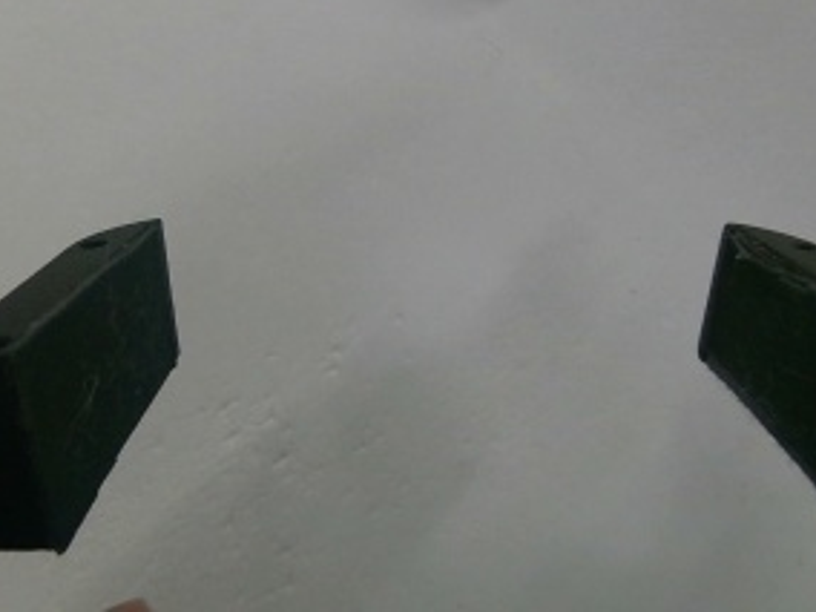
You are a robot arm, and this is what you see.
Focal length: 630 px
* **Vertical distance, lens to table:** 5 inches
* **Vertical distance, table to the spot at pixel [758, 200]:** 0 inches
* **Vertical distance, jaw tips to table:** 2 inches
